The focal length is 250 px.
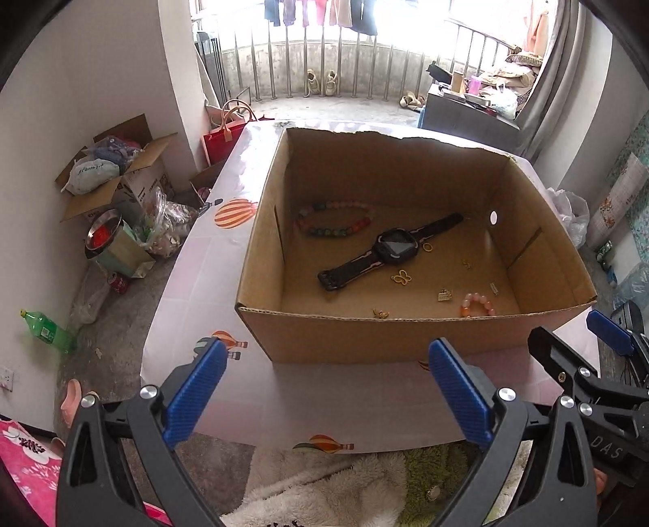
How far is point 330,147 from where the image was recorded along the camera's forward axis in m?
0.285

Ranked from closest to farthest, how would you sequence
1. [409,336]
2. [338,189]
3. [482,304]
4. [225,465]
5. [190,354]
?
[409,336], [190,354], [482,304], [338,189], [225,465]

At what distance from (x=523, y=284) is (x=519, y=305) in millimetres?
29

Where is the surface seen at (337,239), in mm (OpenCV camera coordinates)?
(16, -43, 324)

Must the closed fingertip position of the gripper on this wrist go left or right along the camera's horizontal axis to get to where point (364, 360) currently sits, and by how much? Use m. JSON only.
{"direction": "right", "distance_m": 0.037}

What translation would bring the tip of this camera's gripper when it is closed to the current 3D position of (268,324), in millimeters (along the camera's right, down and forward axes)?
(-35, -3, 18)

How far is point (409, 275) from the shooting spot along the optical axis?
0.962ft

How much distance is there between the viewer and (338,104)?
186.3 centimetres

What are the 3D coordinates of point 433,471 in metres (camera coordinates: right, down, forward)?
(0.112, 0.206, 0.179)

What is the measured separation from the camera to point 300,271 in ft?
0.976

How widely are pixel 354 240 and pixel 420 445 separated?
25.7cm

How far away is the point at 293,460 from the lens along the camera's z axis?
0.210m

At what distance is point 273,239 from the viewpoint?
8.79 inches

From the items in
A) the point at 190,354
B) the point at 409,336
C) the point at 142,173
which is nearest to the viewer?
the point at 409,336

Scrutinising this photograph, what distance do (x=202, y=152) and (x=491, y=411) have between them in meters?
1.410

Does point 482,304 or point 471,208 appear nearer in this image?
point 482,304

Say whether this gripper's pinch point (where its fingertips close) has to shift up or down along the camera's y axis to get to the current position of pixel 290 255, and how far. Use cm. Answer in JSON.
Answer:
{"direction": "up", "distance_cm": 5.7}

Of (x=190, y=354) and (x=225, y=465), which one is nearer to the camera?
(x=190, y=354)

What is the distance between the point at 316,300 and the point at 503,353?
23.8 centimetres

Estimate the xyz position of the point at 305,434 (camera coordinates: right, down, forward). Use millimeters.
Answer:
(-19, 150, 196)

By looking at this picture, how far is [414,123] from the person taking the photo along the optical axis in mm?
1691

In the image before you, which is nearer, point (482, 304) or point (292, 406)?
point (292, 406)

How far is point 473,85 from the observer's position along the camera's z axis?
40.77 inches

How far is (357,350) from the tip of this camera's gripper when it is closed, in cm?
6.9

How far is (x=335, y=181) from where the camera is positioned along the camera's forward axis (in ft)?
1.071

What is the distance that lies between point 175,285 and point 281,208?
170mm

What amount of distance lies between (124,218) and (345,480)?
1228 millimetres
